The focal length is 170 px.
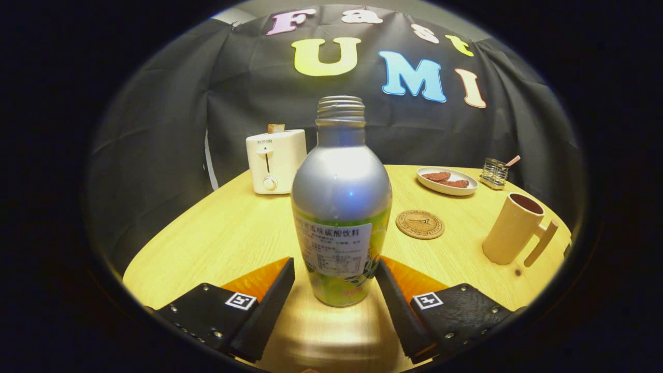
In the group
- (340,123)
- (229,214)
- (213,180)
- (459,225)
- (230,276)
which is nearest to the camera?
(340,123)

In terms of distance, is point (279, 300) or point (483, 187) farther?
point (483, 187)

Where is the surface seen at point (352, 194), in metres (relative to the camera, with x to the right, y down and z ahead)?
(0.007, 0.001, 0.080)

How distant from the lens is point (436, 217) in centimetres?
25.9

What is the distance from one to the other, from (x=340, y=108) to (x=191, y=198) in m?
0.84

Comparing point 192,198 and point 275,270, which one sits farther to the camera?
point 192,198

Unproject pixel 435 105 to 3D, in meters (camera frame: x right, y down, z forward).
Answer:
(0.453, -0.460, 0.583)

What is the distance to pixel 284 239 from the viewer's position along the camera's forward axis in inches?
9.02

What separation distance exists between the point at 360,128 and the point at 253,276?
0.446 feet

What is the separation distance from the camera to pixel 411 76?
52.7cm

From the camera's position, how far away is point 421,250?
0.20 metres

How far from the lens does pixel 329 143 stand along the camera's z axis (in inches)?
3.42

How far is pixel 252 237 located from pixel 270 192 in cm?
15.7

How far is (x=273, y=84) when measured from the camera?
1.759 ft

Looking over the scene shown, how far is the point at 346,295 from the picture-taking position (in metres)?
0.12

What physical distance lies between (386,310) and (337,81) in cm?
77.9

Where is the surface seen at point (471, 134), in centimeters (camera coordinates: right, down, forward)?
(70.6, -35.1, 63.0)

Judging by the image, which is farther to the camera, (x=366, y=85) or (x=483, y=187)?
(x=366, y=85)

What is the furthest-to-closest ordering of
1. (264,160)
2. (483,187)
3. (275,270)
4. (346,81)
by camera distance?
(346,81) > (483,187) > (264,160) > (275,270)

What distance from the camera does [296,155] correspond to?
0.36 m

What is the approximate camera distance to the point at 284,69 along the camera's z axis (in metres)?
0.51

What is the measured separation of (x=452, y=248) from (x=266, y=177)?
38.1cm

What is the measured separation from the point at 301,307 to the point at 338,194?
0.15 meters
